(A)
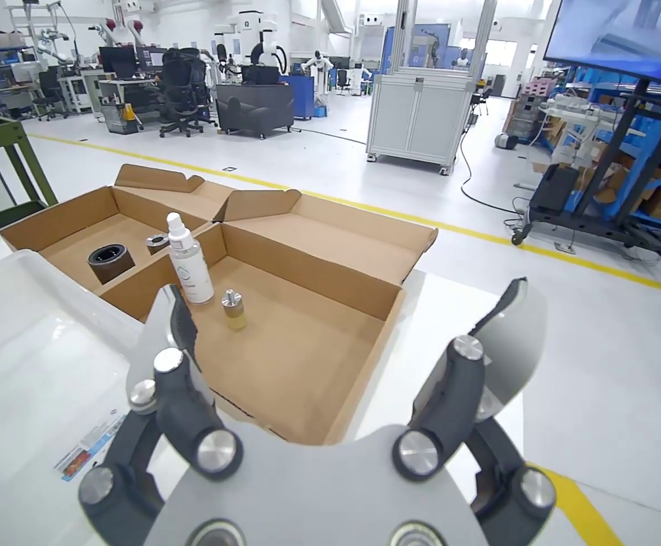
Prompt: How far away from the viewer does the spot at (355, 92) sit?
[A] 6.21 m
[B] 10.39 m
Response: A

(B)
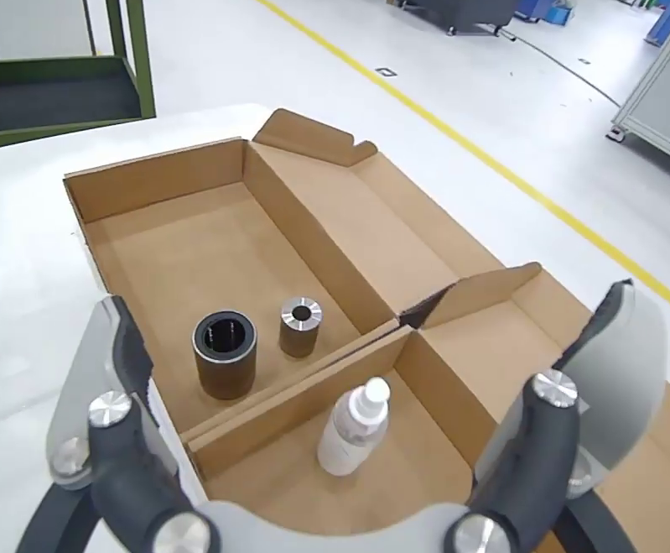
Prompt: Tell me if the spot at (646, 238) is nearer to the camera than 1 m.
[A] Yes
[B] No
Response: B

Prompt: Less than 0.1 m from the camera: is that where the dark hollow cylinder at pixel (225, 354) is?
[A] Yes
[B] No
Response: B

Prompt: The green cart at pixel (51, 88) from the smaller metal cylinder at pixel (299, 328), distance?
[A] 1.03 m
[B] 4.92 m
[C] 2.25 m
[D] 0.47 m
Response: A

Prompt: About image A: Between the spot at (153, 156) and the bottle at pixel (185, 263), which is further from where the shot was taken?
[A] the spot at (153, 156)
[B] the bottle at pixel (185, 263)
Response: A

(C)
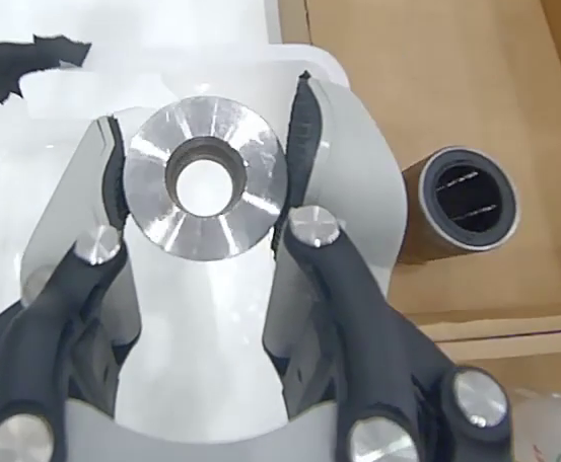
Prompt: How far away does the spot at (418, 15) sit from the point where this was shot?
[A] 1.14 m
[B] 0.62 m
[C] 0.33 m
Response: C

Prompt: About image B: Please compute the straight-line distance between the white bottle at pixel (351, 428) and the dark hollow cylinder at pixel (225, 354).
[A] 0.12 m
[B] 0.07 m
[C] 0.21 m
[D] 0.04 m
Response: A

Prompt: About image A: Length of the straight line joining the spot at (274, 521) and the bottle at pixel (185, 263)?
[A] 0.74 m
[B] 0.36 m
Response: B

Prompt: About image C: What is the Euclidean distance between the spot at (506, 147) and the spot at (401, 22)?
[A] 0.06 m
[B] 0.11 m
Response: B

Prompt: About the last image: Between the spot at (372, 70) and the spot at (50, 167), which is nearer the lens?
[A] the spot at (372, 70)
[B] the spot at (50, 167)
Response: B

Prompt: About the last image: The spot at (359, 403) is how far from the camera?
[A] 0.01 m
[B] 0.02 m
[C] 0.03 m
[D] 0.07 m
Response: D

